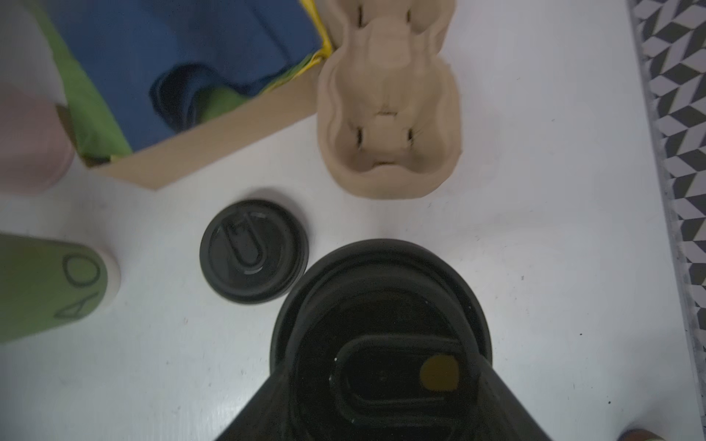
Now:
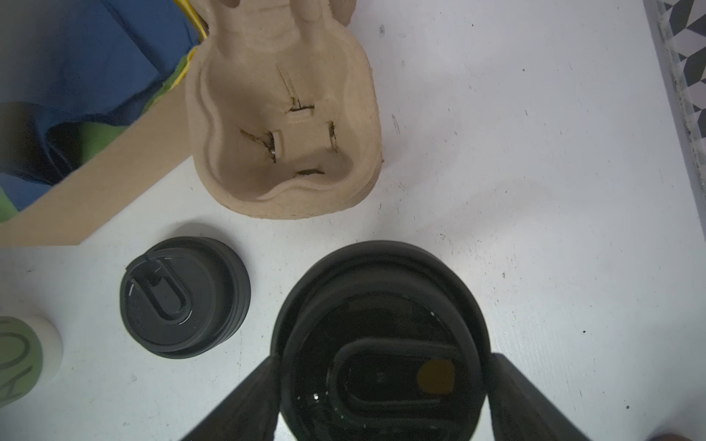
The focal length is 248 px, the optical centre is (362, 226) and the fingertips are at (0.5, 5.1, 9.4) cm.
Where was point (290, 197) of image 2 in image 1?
[389, 176]
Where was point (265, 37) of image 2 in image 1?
[384, 56]
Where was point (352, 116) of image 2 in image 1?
[442, 127]
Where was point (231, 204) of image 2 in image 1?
[341, 173]
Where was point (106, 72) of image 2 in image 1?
[248, 53]
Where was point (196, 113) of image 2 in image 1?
[325, 100]
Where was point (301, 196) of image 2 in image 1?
[398, 177]
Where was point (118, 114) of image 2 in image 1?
[245, 88]
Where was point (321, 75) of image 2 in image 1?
[412, 92]
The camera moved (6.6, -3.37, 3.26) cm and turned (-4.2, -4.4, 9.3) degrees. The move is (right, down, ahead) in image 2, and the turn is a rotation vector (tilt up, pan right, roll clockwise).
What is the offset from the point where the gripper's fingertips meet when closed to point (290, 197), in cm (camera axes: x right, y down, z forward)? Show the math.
Match in image 1: (389, 176)
Lens distortion: small
With the camera's turn undone = (389, 176) rotated by (4.2, 4.4, -9.3) degrees = (399, 151)
Shift in x = 399 - 290 = 109 px
Pixels from centre = 399 - 362 = 37 px
Depth = (focal length * move right - pixels from centre * move ahead) / shift = (248 * 6.6 - 37 * 3.26) / 109 = (1636.8 - 120.62) / 109 = 1516.18 / 109 = 13.9 cm
Right of the camera = (x - centre x) * depth / focal length = (290 - 362) * 13.9 / 248 = -4.0 cm
Down from the camera = (y - centre y) * depth / focal length = (197 - 226) * 13.9 / 248 = -1.6 cm
Offset = (right, down, depth) - fingertips = (-4.0, -1.6, 13.9) - (0.5, 5.1, 9.4) = (-4.5, -6.7, 4.5) cm
Between the fingers? no
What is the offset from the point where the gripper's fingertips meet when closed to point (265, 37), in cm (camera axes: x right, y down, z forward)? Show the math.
Match in image 1: (384, 56)
Lens distortion: small
With the camera's turn undone = (384, 56) rotated by (4.2, 4.4, -9.3) degrees = (374, 24)
Shift in x = 374 - 265 = 109 px
Pixels from centre = 374 - 362 = 12 px
Depth = (focal length * move right - pixels from centre * move ahead) / shift = (248 * 6.6 - 12 * 3.26) / 109 = (1636.8 - 39.12) / 109 = 1597.68 / 109 = 14.7 cm
Right of the camera: about -5.8 cm
Down from the camera: about -10.5 cm
Offset = (right, down, depth) - fingertips = (-5.8, -10.5, 14.7) - (0.5, 5.1, 9.4) = (-6.3, -15.6, 5.3) cm
Between the fingers? no
